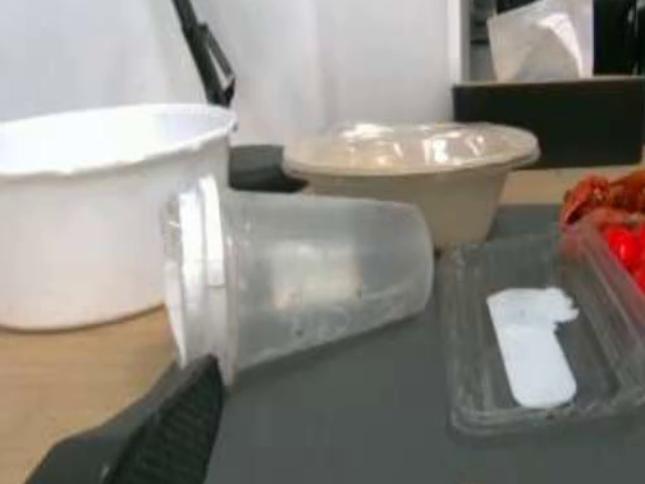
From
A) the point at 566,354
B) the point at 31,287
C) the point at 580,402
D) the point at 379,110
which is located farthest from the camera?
the point at 379,110

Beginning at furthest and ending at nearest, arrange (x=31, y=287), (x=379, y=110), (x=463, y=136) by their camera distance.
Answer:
(x=379, y=110), (x=463, y=136), (x=31, y=287)

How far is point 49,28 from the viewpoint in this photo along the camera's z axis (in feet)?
3.078

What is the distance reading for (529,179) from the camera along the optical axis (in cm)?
69.3

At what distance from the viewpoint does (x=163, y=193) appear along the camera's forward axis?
454mm

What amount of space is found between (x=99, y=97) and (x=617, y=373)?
0.808 metres

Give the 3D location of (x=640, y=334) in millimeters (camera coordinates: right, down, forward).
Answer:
(167, 36, 311)

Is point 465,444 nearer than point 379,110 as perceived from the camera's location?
Yes

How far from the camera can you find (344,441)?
1.019 ft

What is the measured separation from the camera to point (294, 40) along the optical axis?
2.845ft

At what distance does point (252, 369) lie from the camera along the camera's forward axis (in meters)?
0.383

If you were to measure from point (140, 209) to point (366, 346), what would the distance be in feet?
0.558

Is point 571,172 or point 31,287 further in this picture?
point 571,172

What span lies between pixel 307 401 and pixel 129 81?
0.676 m

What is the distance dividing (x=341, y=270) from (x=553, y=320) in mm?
134

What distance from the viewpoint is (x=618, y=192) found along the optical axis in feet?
1.668

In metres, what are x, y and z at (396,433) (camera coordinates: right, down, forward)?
(0.037, 0.072, 0.311)

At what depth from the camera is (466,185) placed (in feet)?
1.563

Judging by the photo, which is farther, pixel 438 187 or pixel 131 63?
pixel 131 63

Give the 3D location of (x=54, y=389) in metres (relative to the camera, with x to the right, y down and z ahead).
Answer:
(-0.155, 0.066, 0.396)

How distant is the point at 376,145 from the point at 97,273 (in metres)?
0.240

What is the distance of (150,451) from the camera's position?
9.6 cm

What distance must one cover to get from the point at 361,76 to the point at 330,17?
0.071 m
